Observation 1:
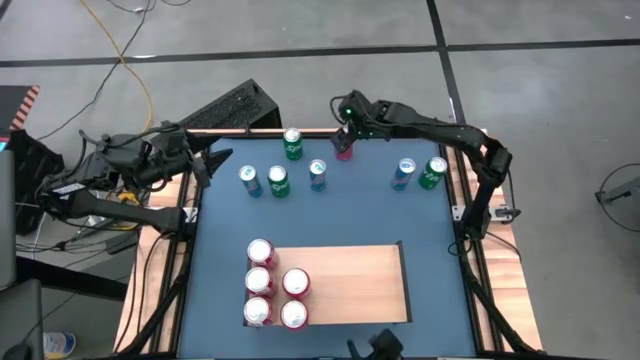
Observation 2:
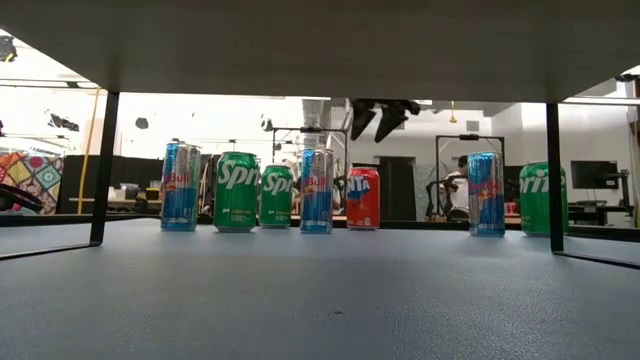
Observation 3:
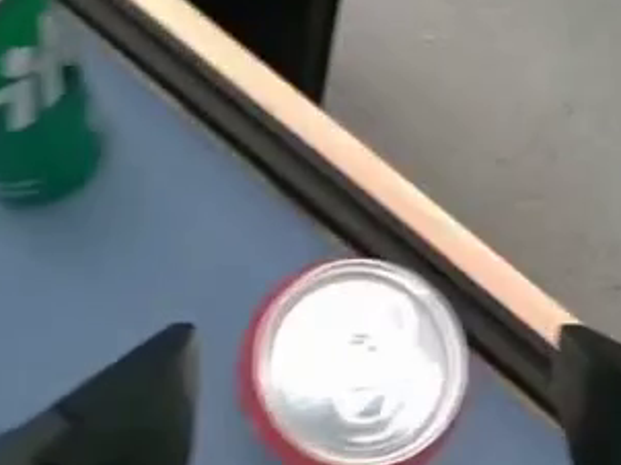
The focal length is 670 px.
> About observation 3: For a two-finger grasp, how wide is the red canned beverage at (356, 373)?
Around 4 cm
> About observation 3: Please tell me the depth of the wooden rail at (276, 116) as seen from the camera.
Around 27 cm
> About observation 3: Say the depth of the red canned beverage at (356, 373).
Around 13 cm
